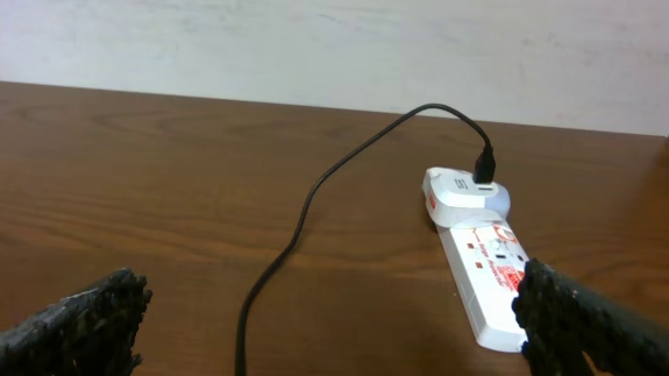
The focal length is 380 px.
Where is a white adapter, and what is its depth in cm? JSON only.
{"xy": [468, 206], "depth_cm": 32.4}
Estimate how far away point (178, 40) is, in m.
0.570
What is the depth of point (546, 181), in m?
0.473
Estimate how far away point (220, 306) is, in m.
0.281
